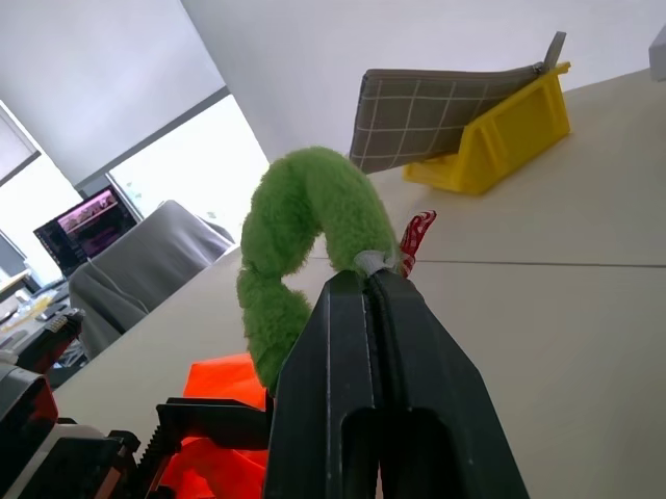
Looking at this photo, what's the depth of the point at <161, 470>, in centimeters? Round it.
18 cm

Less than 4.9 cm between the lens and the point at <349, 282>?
no

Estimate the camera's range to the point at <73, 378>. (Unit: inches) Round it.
25 in

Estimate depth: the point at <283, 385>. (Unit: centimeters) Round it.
6 cm

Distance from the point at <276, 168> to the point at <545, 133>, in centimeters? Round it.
42 cm

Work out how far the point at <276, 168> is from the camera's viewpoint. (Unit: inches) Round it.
5 in

